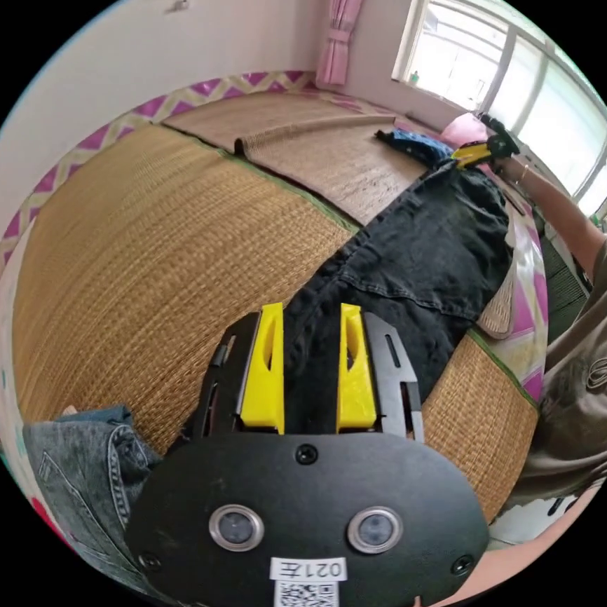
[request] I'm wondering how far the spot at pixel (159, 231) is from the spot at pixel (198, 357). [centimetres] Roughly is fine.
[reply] Looks like 25 centimetres.
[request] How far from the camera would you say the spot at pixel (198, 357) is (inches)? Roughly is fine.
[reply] It's roughly 8 inches from the lens.
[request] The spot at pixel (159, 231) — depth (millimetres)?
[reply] Its depth is about 290 millimetres.
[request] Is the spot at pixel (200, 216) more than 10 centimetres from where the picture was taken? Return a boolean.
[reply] true
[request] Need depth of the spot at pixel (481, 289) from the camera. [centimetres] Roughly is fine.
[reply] The depth is 29 centimetres.
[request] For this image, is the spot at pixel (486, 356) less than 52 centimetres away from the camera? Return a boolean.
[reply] true
